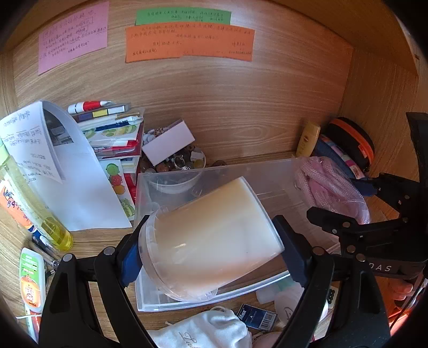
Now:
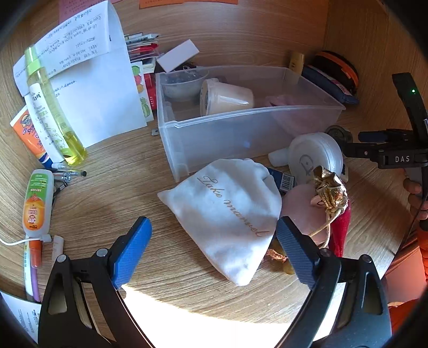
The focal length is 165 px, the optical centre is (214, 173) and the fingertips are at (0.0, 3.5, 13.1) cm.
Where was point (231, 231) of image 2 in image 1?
out of view
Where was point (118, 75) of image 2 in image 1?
[92, 181]
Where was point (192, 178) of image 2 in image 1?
[175, 332]
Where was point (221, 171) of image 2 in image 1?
[201, 332]
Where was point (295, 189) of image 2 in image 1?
[270, 335]
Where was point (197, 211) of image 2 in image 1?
out of view
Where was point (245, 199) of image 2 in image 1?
out of view
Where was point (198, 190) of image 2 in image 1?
[180, 345]
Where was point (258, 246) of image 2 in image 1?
out of view
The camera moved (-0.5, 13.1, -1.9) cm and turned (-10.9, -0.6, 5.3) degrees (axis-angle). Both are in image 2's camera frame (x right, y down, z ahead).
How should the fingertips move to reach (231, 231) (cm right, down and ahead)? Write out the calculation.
In image 1: out of view, so can't triangulate
Depth by eye: about 11.8 cm
Right of the camera: about 1.3 cm
Down from the camera: about 4.4 cm
From the fingertips = (right, down, depth) - fingertips = (1.3, 4.4, 11.8) - (0.0, 3.5, 13.1) = (1.3, 0.9, -1.3) cm
Between the fingers? yes
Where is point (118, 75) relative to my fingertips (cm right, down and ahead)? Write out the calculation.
In image 1: (92, 181)
Lens distortion: too large to triangulate
Depth by eye: about 17.2 cm
Right of the camera: about -13.4 cm
Down from the camera: about -13.6 cm
From the fingertips = (right, down, depth) - fingertips = (-13.4, -13.6, 17.2) - (0.0, 3.5, 13.1) = (-13.4, -17.1, 4.1) cm
Between the fingers? no
